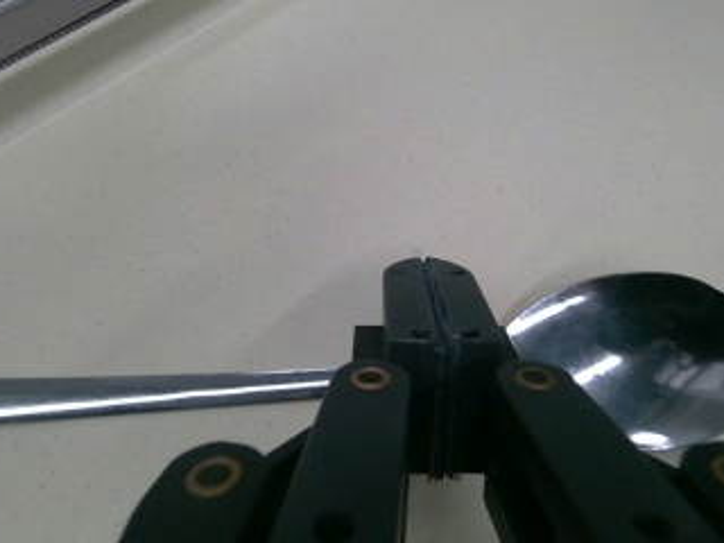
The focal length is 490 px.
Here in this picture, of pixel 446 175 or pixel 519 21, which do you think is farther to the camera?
pixel 519 21

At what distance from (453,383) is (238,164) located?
0.086 m

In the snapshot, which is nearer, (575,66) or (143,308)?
(143,308)

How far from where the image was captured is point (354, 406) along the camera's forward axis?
64 mm

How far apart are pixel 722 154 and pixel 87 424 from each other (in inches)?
6.90

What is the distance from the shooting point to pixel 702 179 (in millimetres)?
132

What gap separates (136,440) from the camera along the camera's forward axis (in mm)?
102

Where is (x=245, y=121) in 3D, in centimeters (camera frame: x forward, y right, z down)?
(13.7, -3.2, -4.2)

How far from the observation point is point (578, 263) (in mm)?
121

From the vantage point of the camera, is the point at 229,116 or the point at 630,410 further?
the point at 229,116

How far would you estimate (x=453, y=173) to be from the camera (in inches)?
5.16

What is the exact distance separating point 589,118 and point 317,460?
128 millimetres

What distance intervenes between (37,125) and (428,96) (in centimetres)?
10.9

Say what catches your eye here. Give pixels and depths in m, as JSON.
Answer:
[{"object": "metal spoon", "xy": [650, 358], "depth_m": 0.090}]

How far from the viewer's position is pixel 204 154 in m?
0.132

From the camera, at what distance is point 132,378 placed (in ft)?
0.352

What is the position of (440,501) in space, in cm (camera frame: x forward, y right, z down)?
(9.4, 1.5, 4.4)

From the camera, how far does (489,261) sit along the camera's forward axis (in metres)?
0.121
